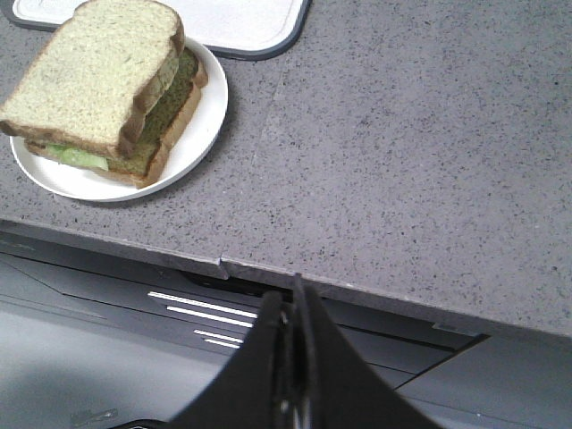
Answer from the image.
the point at 255,163 camera range ... 14.3 inches
the point at 160,16–the point at 255,163 distance ... 5.4 inches
foreground pick, the point at 144,146 vs the point at 330,27 ... the point at 144,146
